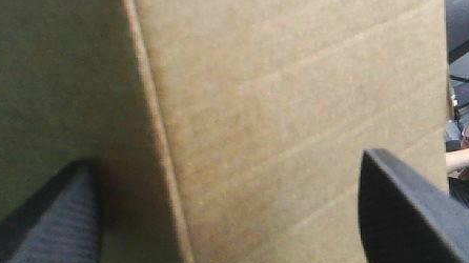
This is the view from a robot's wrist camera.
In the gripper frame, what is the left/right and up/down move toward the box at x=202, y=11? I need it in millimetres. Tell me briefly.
Shift 6 millimetres left and 42 millimetres up.
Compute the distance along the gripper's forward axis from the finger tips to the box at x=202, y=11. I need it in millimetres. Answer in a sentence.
Moving straight along its axis, the tool tip reaches the level of the box at x=202, y=11 after 7 millimetres.
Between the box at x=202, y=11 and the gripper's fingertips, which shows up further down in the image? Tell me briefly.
In the image, the gripper's fingertips appear further down.
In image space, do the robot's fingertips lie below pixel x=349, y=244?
No.
